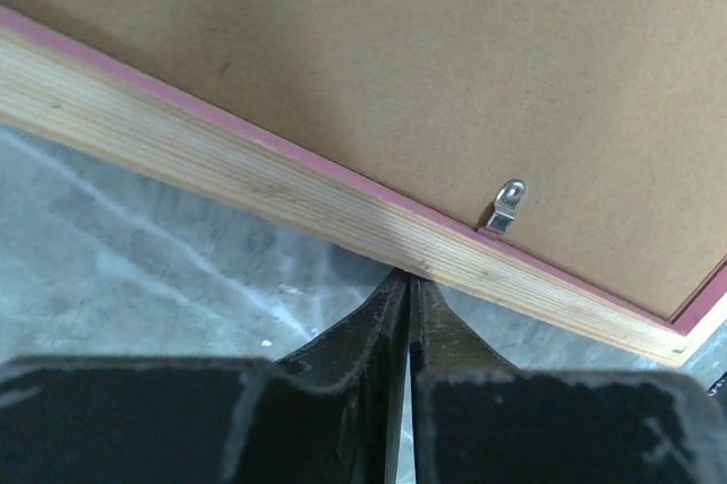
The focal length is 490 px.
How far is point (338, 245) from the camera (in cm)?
13.8
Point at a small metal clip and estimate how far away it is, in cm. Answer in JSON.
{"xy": [509, 198], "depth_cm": 14.2}
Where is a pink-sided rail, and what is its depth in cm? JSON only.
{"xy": [1, 15], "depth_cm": 8.2}
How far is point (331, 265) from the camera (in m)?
0.140
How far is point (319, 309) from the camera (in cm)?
14.7
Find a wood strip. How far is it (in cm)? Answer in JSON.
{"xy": [51, 94], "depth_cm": 8.7}
